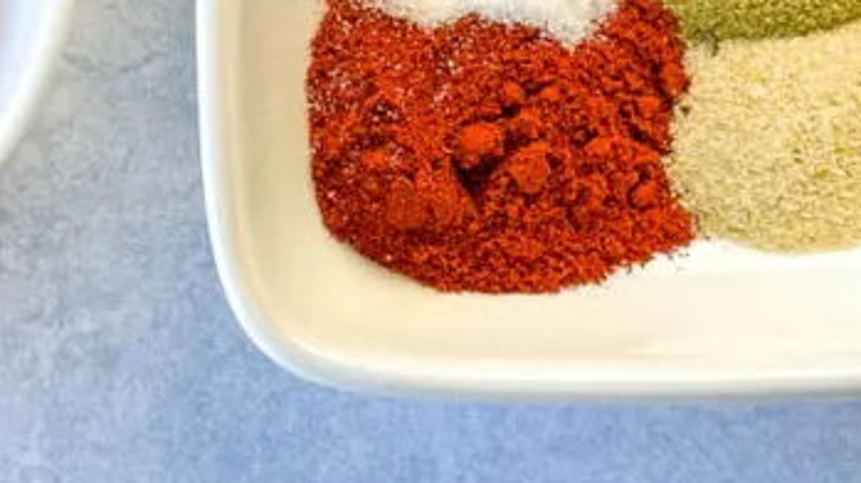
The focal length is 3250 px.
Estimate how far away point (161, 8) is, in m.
0.382
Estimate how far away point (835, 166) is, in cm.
36.8
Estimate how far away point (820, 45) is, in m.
0.374
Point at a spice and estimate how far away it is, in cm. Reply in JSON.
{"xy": [497, 149], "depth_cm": 36.1}
